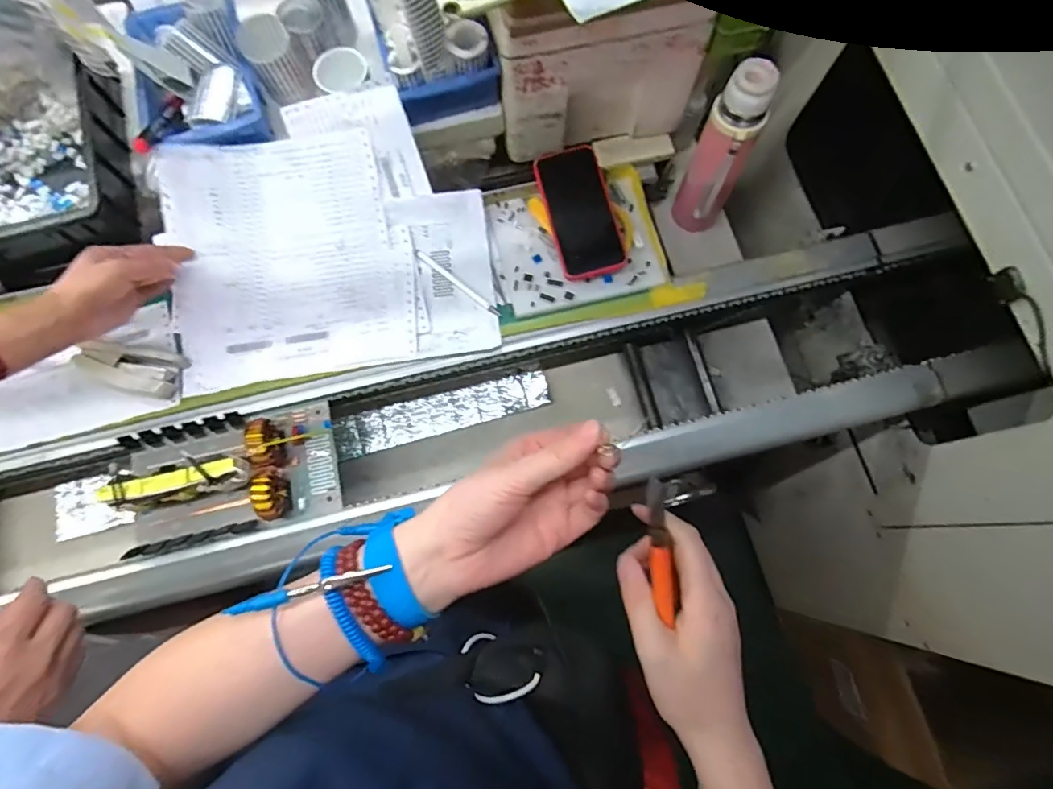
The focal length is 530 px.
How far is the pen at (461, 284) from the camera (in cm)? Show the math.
Opposite edges: (415, 252), (500, 315)
True span across the line of sight: about 12.9 cm
Apparent span = sqrt((500 - 415)^2 + (315 - 252)^2) = 106 px
Distance = focal length * true span / apparent span = 530 * 12.9 / 106 = 64.5 cm
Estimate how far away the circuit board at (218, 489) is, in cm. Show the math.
Opposite edges: (97, 500), (334, 443)
True span across the line of sight: about 26.8 cm
Apparent span = sqrt((334 - 97)^2 + (500 - 443)^2) = 244 px
Distance = focal length * true span / apparent span = 530 * 26.8 / 244 = 58.2 cm
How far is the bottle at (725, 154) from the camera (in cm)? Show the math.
Opposite edges: (768, 58), (682, 229)
True span across the line of sight: about 24.9 cm
Apparent span = sqrt((768 - 682)^2 + (229 - 58)^2) = 191 px
Distance = focal length * true span / apparent span = 530 * 24.9 / 191 = 69.1 cm
